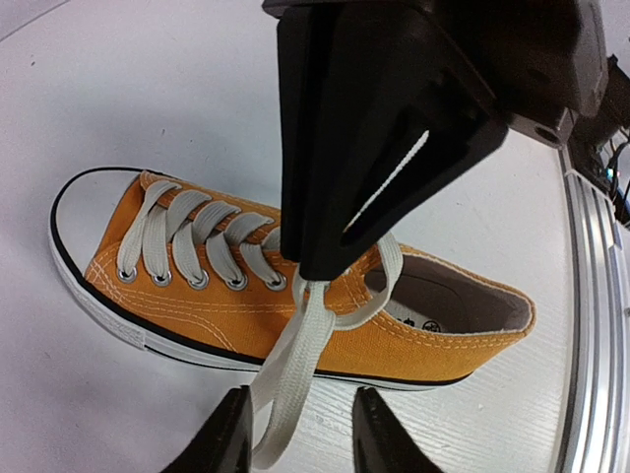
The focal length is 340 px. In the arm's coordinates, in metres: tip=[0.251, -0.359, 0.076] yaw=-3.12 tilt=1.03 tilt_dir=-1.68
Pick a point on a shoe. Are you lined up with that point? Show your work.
Shoe: at (173, 263)
Going straight down, the gripper lands at: (307, 400)
Gap right in the picture ~ -0.052 m
Gap up in the picture ~ 0.053 m
Picture right, in the arm's axes = (cos(yaw), sin(yaw)) = (cos(-3.12), sin(-3.12)) = (-1.000, -0.022)
Picture up, in the arm's axes = (-sin(yaw), cos(yaw)) = (0.022, -1.000)
Move = gap right * picture right + gap up * picture up = -0.052 * (-1.000, -0.022) + 0.053 * (0.022, -1.000) = (0.053, -0.052) m
New position = tip + move = (0.251, -0.359) + (0.053, -0.052) = (0.304, -0.411) m
Length of the move = sqrt(0.053**2 + (-0.052)**2) = 0.074 m
Lined up (within 0.02 m)? 0.074 >= 0.02, so no
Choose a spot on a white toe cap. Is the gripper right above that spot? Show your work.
White toe cap: at (89, 201)
Going straight down, the gripper lands at: (307, 400)
Gap right in the picture ~ -0.102 m
Gap up in the picture ~ 0.080 m
Picture right, in the arm's axes = (cos(yaw), sin(yaw)) = (cos(-3.12), sin(-3.12)) = (-1.000, -0.022)
Picture up, in the arm's axes = (-sin(yaw), cos(yaw)) = (0.022, -1.000)
Move = gap right * picture right + gap up * picture up = -0.102 * (-1.000, -0.022) + 0.080 * (0.022, -1.000) = (0.104, -0.078) m
New position = tip + move = (0.251, -0.359) + (0.104, -0.078) = (0.355, -0.437) m
Length of the move = sqrt(0.104**2 + (-0.078)**2) = 0.130 m
Lined up (within 0.02 m)? 0.130 >= 0.02, so no
